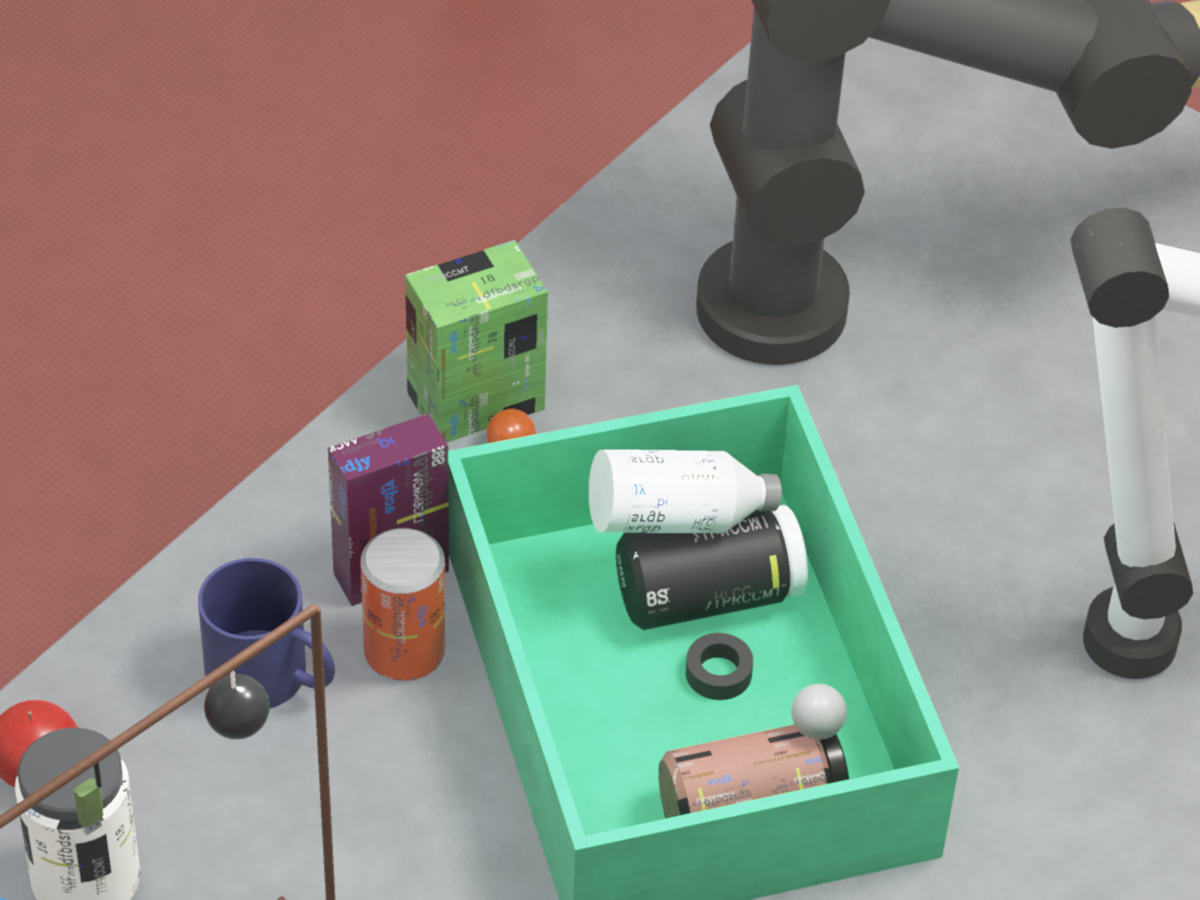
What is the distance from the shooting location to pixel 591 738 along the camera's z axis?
2733mm

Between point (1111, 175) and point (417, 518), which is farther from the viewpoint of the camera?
point (1111, 175)

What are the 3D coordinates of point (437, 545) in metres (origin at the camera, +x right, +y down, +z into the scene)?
(-0.129, 0.076, 2.707)

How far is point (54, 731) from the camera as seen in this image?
2.54m

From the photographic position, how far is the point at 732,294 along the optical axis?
3.01 m

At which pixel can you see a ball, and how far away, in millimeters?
[236, 707], 2220 millimeters

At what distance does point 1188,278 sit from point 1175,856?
49.3cm

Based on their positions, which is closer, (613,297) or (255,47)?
(613,297)

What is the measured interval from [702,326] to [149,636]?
0.58 m

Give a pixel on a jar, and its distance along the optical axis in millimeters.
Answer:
(711, 569), 2759 millimeters

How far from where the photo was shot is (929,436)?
2.96 metres

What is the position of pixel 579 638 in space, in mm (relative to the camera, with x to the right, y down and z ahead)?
(-17, 154, 2799)

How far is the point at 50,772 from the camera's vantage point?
251.9cm

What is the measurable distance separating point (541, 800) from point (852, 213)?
599 millimetres

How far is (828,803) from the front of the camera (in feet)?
8.43

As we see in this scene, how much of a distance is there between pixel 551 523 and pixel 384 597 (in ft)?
0.74

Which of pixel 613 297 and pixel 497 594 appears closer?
pixel 497 594

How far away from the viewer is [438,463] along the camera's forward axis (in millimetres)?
2733

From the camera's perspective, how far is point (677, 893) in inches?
102.57
